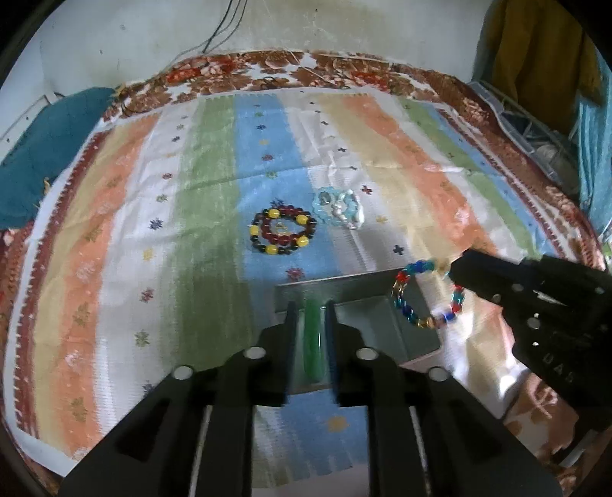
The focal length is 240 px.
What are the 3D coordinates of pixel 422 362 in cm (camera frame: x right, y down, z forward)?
(12.7, 12.3, 22.1)

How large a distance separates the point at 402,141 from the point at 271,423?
1.932 ft

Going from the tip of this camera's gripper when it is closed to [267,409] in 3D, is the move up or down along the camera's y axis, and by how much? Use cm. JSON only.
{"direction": "down", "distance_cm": 11.6}

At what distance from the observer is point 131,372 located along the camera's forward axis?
0.580 feet

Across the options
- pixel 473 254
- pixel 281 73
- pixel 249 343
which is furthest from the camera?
pixel 281 73

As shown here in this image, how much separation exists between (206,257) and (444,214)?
15.10 inches

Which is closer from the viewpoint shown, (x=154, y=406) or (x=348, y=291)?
(x=154, y=406)

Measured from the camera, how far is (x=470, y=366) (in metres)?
0.22

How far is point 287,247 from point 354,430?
0.22 m

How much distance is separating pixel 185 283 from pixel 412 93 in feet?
3.10

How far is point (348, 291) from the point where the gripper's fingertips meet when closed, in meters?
0.11

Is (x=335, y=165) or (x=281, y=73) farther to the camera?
(x=281, y=73)

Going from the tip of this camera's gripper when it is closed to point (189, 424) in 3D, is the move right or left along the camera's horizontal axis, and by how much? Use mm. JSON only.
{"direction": "left", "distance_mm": 34}

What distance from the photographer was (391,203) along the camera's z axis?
35.4 centimetres

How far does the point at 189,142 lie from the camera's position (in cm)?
40.0

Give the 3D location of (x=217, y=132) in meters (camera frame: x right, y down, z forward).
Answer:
(-0.195, -0.254, 0.424)

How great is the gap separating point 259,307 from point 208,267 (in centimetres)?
8.1

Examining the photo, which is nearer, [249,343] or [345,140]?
[249,343]

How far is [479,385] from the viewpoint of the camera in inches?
7.80

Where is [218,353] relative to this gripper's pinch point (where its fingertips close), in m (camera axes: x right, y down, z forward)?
(-0.092, 0.069, 0.080)

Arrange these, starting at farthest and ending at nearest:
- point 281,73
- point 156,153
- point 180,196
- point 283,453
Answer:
point 281,73
point 156,153
point 180,196
point 283,453

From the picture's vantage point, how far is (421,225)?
338 millimetres

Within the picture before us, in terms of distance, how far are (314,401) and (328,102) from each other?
2.168ft

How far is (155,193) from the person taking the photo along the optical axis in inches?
12.74

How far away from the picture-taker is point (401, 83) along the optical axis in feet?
2.27

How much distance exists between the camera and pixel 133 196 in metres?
0.31

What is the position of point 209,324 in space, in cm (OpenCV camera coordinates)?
(-10.7, 7.7, 22.7)
